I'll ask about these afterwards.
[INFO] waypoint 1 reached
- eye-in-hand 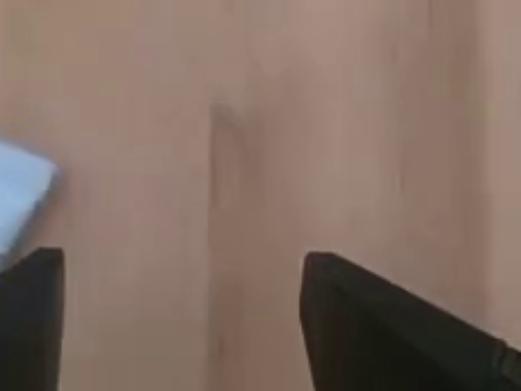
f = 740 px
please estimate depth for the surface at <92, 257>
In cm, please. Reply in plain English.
Relative to the camera, the surface at <92, 257> sits at a depth of 14.7 centimetres.
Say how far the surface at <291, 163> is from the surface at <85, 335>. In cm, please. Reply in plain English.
A string stretched from the surface at <291, 163> to the surface at <85, 335> would measure 5.3 centimetres.
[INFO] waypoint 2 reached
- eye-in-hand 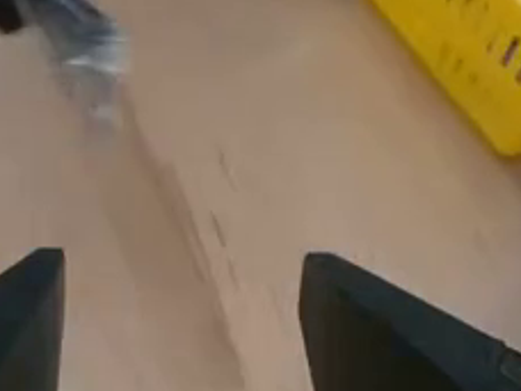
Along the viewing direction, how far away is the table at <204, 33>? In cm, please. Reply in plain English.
Seen from the camera, the table at <204, 33> lies at a depth of 26.7 centimetres.
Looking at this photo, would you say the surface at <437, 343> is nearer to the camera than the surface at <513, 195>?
yes
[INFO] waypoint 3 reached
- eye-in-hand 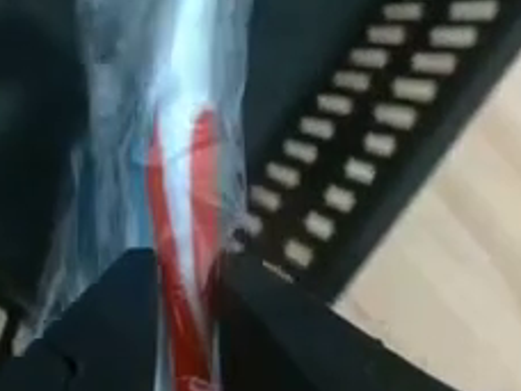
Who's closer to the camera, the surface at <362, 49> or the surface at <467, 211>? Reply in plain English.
In this photo, of the surface at <362, 49> and the surface at <467, 211>, the one closer to the camera is the surface at <362, 49>.
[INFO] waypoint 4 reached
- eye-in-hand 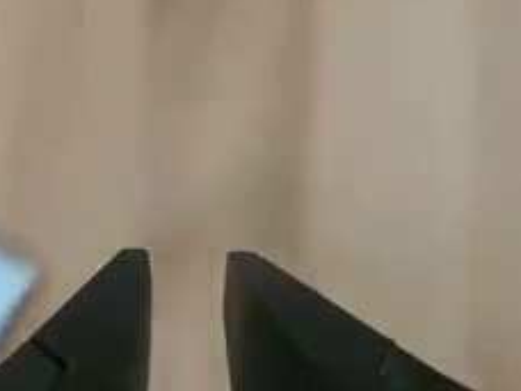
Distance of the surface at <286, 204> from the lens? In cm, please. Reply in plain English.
The surface at <286, 204> is at a depth of 21.3 centimetres.
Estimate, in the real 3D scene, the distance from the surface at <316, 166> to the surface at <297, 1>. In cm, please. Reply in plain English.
Measured point to point, the surface at <316, 166> and the surface at <297, 1> are 4.8 centimetres apart.
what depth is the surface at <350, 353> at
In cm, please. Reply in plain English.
The surface at <350, 353> appears at a camera distance of 7.6 centimetres.
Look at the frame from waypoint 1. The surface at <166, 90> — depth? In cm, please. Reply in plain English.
The z-distance from the camera to the surface at <166, 90> is 15.0 centimetres.
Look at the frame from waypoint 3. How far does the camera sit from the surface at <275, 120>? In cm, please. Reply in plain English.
From the lens, the surface at <275, 120> is about 18.9 centimetres away.
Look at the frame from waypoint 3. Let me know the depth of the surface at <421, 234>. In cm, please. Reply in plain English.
The image puts the surface at <421, 234> at a depth of 21.0 centimetres.
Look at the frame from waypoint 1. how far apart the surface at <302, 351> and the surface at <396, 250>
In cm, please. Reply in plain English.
The surface at <396, 250> lies at a distance from the surface at <302, 351> of about 2.6 centimetres.
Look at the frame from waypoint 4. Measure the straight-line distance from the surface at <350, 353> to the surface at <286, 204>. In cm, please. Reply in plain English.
The segment joining the surface at <350, 353> and the surface at <286, 204> has a length of 13.7 centimetres.
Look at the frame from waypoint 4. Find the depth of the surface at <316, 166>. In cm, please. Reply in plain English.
In camera coordinates, the surface at <316, 166> has a depth of 21.2 centimetres.
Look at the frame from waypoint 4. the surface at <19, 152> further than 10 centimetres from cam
yes
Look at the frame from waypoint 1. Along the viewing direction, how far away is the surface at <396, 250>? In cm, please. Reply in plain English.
In camera coordinates, the surface at <396, 250> has a depth of 14.5 centimetres.
